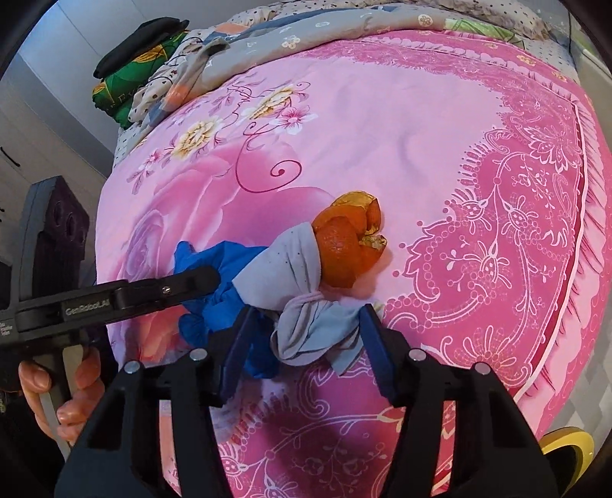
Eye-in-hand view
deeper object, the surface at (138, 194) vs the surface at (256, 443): the surface at (138, 194)
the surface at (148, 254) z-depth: 22.3 centimeters
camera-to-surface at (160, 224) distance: 24.1 centimeters
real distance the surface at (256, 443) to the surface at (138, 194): 38.3 centimeters
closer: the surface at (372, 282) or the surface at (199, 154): the surface at (372, 282)
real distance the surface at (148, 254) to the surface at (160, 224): 4.0 centimeters
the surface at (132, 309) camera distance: 10.0 centimeters
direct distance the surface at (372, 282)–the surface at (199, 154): 30.4 centimeters
